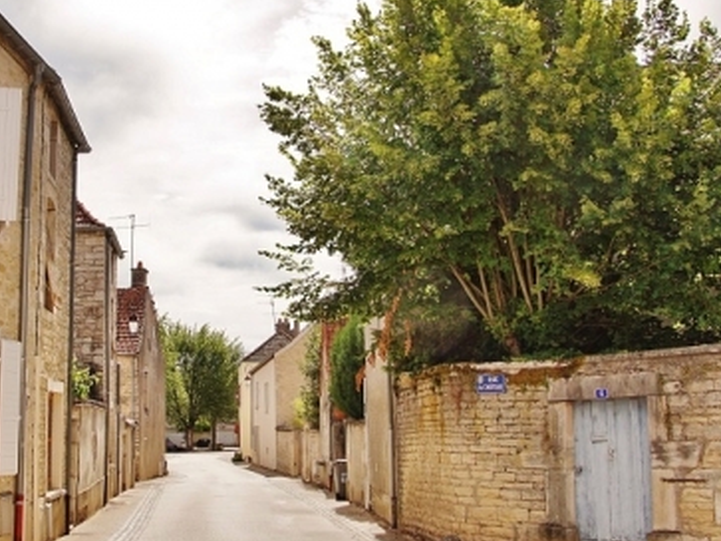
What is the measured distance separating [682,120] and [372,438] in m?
9.70

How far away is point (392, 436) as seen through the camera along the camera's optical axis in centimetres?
1717

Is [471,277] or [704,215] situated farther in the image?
[471,277]

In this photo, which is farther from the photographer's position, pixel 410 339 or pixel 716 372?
pixel 410 339

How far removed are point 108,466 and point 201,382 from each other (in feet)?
138

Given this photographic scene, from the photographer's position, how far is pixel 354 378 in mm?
23750

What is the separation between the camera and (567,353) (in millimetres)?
12253

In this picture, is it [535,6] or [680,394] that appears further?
[535,6]

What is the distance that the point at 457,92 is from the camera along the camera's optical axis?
458 inches

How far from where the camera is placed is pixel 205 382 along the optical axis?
6583cm

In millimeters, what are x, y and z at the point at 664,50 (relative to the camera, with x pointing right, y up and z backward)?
(3639, 2657, -13138)

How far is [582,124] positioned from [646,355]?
8.23 feet

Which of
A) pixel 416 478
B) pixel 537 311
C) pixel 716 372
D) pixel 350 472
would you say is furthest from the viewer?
pixel 350 472

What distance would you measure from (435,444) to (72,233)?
7139mm

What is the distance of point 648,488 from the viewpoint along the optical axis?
11.1m

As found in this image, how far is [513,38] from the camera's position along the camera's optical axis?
11.3 meters

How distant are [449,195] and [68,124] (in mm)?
7135

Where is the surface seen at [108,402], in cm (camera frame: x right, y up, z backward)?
(-565, -296, -2351)

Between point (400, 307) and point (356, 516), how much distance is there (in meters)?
7.29

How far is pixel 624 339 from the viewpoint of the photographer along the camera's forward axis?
1240 centimetres

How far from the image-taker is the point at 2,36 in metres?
12.3

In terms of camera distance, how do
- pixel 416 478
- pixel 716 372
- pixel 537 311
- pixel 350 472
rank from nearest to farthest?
1. pixel 716 372
2. pixel 537 311
3. pixel 416 478
4. pixel 350 472

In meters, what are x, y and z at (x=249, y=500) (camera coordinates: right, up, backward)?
(-2.47, -5.05, -23.58)
